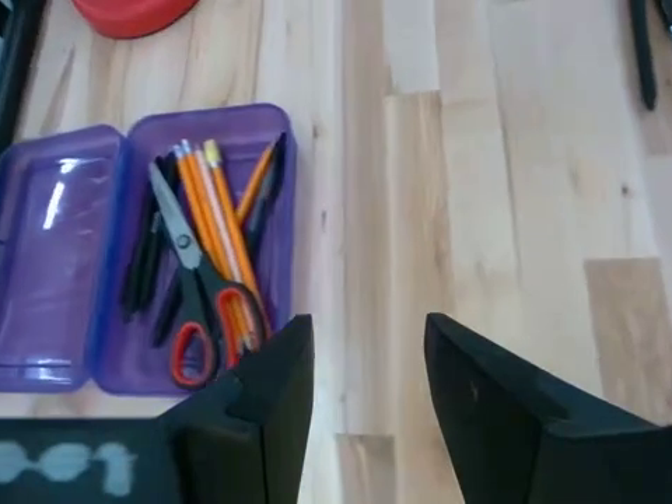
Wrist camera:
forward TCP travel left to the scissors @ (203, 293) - 20 cm
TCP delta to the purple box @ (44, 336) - 24 cm to the left, then 13 cm down, then 22 cm forward
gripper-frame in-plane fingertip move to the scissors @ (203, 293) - 10 cm to the left, then 8 cm down
